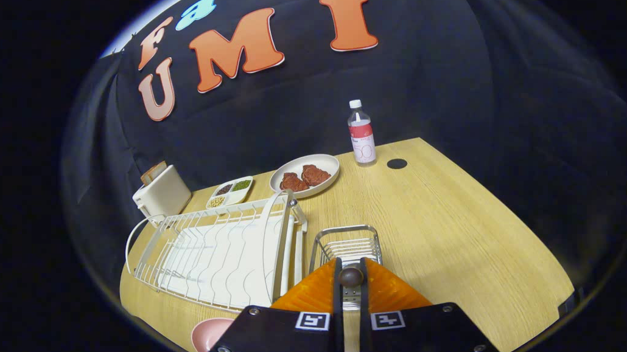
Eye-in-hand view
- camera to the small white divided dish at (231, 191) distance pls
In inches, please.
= 22.3
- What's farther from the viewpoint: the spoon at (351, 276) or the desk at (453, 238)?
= desk
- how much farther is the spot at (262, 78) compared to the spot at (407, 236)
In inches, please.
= 11.3
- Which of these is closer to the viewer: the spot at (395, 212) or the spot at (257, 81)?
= spot at (395, 212)
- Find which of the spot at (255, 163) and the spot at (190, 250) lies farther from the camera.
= spot at (255, 163)
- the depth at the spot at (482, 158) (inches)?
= 23.6
